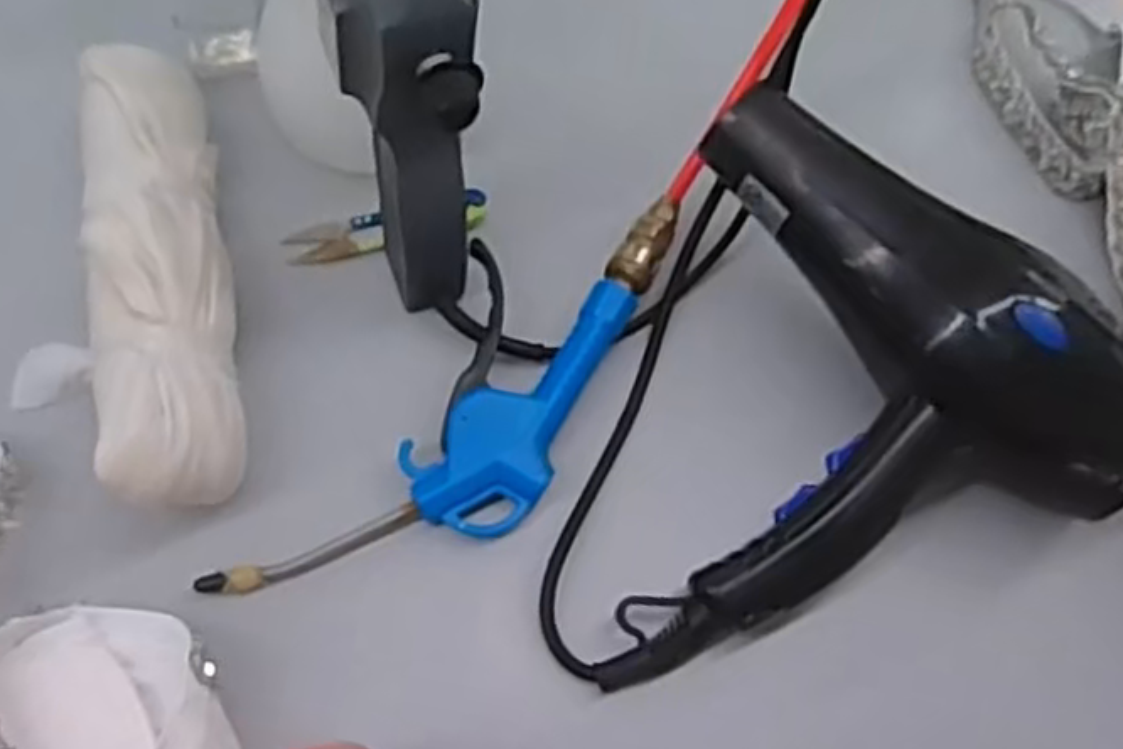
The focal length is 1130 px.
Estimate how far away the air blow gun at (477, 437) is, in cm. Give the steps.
Edge pixels: (197, 595), (673, 202)
True span ~ 28.6 cm
Span in the image = sqrt((673 - 197)**2 + (595 - 202)**2) = 617 px
Depth = focal length * true span / span in the image = 1130 * 28.6 / 617 = 52.4 cm
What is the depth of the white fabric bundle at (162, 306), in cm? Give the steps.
Edge pixels: (144, 46), (173, 508)
True span ~ 21.8 cm
Span in the image = sqrt((173 - 144)**2 + (508 - 46)**2) = 463 px
Depth = focal length * true span / span in the image = 1130 * 21.8 / 463 = 53.2 cm
